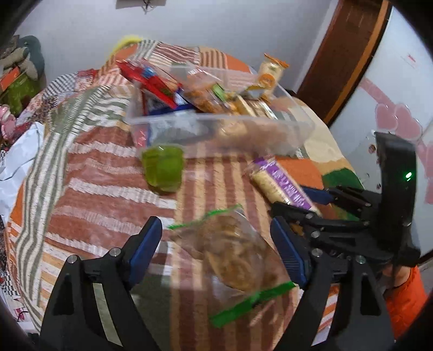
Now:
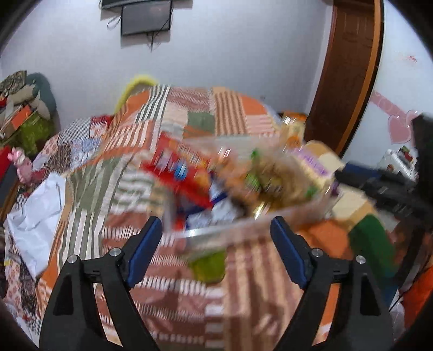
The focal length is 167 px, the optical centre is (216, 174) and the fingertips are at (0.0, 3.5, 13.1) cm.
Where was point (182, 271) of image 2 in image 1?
[137, 180]
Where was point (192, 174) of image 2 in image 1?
[160, 78]
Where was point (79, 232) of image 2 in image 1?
[49, 154]
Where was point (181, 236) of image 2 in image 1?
[140, 121]
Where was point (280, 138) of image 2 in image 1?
[255, 76]
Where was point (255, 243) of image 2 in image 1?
[218, 161]
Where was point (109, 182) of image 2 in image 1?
[85, 105]
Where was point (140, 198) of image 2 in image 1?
[111, 116]
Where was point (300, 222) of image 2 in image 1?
[271, 146]
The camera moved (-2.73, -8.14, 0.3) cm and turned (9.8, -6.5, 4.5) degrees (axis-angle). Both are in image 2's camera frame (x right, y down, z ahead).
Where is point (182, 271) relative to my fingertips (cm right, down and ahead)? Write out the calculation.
In image 1: (137, 180)
Lens distortion: too large to triangulate
Depth ≈ 18.8 cm
Right of the camera ≈ -4.4 cm
Down from the camera ≈ 12.6 cm
Offset = (right, down, depth) − fingertips = (-4.4, 12.6, 18.8) − (0.0, 3.5, 13.1) = (-4.4, 9.1, 5.7) cm
Between the fingers? no
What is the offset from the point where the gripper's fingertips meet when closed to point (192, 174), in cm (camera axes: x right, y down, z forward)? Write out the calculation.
In image 1: (160, 78)
Lens distortion: too large to triangulate
Depth ≈ 19.6 cm
Right of the camera = (x − centre x) × depth ÷ focal length = (192 − 216) × 19.6 ÷ 167 = -2.8 cm
Down from the camera = (y − centre y) × depth ÷ focal length = (174 − 174) × 19.6 ÷ 167 = 0.0 cm
Offset = (right, down, depth) − fingertips = (-2.8, 0.0, 19.6) − (0.0, 3.5, 13.1) = (-2.8, -3.5, 6.5) cm
Between the fingers? no
